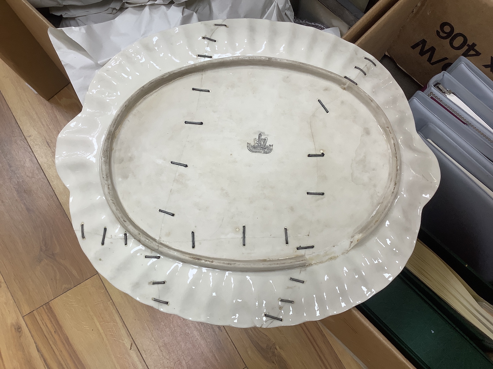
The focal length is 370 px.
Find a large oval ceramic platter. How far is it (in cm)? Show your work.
Pixel: (245, 172)
Edges: (56, 158), (435, 187)
Span in pixels = √((435 − 56)² + (187 − 158)²) = 380 px
Real span ≈ 45.0 cm
Distance from the camera = focal length × real span / span in pixels = 370 × 45.0 / 380 = 43.8 cm
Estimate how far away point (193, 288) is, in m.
0.410
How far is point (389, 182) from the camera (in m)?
0.439
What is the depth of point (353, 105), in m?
0.467
